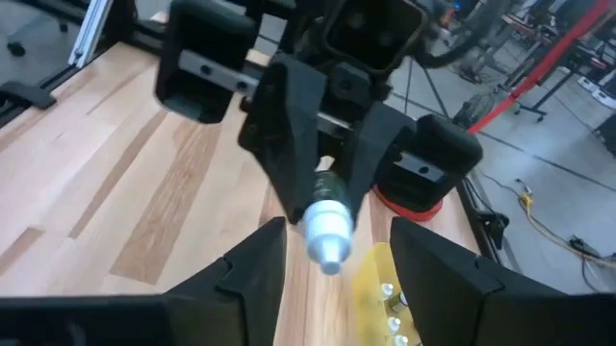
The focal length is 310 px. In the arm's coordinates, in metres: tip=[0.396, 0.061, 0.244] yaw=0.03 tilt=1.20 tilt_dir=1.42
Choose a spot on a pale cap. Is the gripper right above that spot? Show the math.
Pale cap: pixel (326, 229)
Going straight down, the gripper lands at: (339, 228)
Offset right in the image ≈ -0.007 m
Offset up in the image ≈ -0.005 m
Image right, in the arm's axes = (cos(yaw), sin(yaw)) = (cos(0.03), sin(0.03)) = (1.000, 0.030)
Image up, in the arm's axes = (-sin(yaw), cos(yaw)) = (-0.030, 1.000)
Move = offset right × image right + offset up × image up = -0.007 × (1.000, 0.030) + (-0.005) × (-0.030, 1.000) = (-0.007, -0.005) m
Target = tip + move = (0.396, 0.061) + (-0.007, -0.005) = (0.389, 0.056) m
Distance to move = √((-0.007)² + (-0.005)²) = 0.009 m
Lined up (within 0.02 m)? 0.009 < 0.02, so yes
